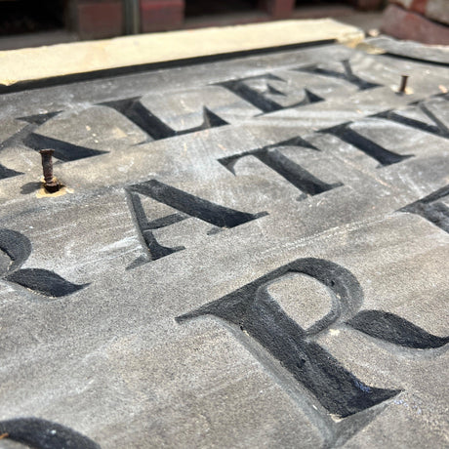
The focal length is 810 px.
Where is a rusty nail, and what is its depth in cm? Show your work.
Pixel: (49, 171)
Edges: (45, 149), (52, 192)
Size in the image = sqrt((52 - 45)^2 + (192 - 149)^2) = 44 px
True size: about 3.0 cm
Depth = focal length * true size / size in the image = 810 * 3.0 / 44 = 55.2 cm
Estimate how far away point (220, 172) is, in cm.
60.1
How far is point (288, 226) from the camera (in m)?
0.550
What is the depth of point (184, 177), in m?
0.589
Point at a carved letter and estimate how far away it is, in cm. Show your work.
Pixel: (184, 213)
Edges: (134, 216), (265, 213)
Size in the image = sqrt((265 - 134)^2 + (216 - 213)^2) = 131 px
True size: about 9.2 cm
Depth = focal length * true size / size in the image = 810 * 9.2 / 131 = 56.9 cm
